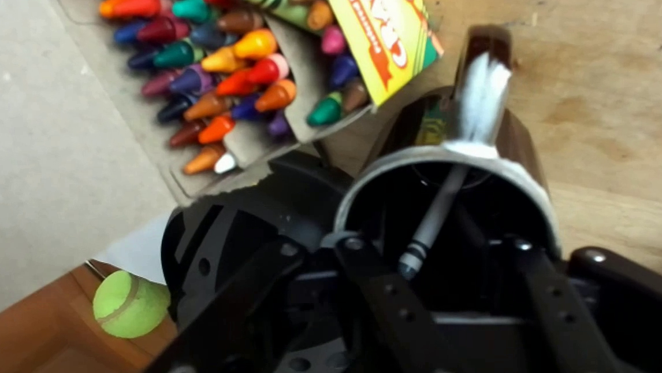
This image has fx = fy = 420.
1. Point (581, 229) is less than 100 millimeters from camera, true?
No.
2. Need the closer of point (559, 22) and point (118, 73) to the camera.
Looks like point (118, 73).
3. Please tell me the depth of point (632, 195) as seen from the camera.
Its depth is about 189 millimeters.
4. Find the distance between point (29, 235) and the camera.
Around 115 millimeters.
